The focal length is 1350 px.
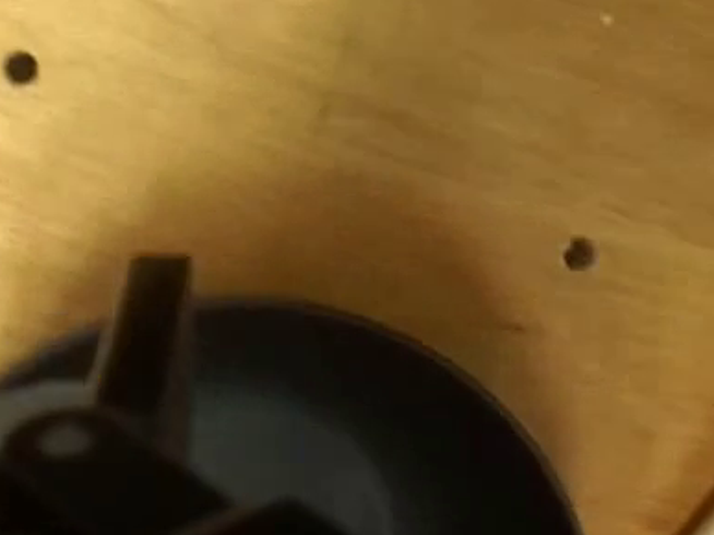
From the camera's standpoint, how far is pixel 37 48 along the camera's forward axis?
0.346 m

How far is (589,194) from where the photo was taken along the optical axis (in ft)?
1.204

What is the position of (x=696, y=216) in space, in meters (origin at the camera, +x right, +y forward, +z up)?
(0.092, 0.371, 0.014)

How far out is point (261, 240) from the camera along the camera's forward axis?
360 mm

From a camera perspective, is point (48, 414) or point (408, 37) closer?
point (48, 414)

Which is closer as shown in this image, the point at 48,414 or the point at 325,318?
the point at 48,414

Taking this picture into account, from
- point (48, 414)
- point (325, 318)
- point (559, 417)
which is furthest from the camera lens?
point (559, 417)

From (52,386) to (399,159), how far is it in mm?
107

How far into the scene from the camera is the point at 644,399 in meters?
0.379

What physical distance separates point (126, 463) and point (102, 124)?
249 millimetres

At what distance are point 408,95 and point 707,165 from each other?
0.084 metres

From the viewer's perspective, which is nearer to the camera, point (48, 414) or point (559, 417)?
point (48, 414)

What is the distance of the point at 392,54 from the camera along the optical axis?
35.6 cm

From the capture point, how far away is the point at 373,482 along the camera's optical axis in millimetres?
370

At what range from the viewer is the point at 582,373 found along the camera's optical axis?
14.79 inches

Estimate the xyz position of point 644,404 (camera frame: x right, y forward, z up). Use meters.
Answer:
(0.079, 0.379, -0.037)

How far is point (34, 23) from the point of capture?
1.132 ft

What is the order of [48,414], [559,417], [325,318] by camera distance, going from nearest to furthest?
1. [48,414]
2. [325,318]
3. [559,417]

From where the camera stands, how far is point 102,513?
0.106 metres

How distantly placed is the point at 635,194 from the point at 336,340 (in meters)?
0.094

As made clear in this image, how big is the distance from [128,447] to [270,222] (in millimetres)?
247

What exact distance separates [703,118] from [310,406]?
0.131 metres

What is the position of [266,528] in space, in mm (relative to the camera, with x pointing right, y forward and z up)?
(-6, 96, -18)
